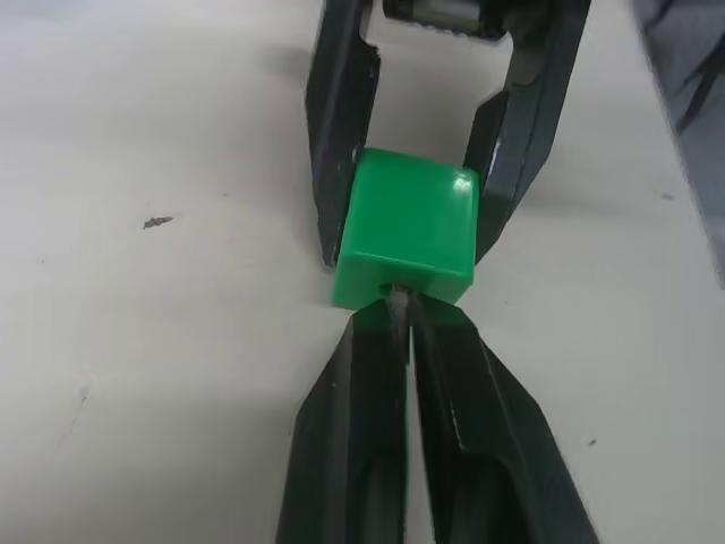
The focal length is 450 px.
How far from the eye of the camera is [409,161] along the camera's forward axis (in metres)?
0.100

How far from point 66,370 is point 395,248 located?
7.8 centimetres

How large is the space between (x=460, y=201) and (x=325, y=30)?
49mm

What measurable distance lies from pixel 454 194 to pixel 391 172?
0.015m

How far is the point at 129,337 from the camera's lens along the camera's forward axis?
0.339ft

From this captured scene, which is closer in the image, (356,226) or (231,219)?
(356,226)

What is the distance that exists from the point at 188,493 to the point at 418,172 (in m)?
0.083

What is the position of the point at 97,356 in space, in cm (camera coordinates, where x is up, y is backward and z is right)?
(-2.0, -10.0, -6.0)

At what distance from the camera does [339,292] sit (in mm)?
105

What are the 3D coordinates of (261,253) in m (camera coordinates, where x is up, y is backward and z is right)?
(0.005, -0.117, -0.027)

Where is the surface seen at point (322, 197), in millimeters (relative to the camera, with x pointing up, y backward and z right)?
(17, -102, -9)

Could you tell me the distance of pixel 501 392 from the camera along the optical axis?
0.221 feet

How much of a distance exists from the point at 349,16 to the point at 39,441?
113mm

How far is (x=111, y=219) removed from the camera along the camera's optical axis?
11.8 cm

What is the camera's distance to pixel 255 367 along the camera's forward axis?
0.103 metres

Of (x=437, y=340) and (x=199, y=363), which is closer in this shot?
(x=437, y=340)

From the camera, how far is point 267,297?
0.112 m

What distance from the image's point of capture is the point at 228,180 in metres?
0.127

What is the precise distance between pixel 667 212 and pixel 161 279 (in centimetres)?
15.4

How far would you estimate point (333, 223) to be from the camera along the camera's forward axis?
4.11 inches
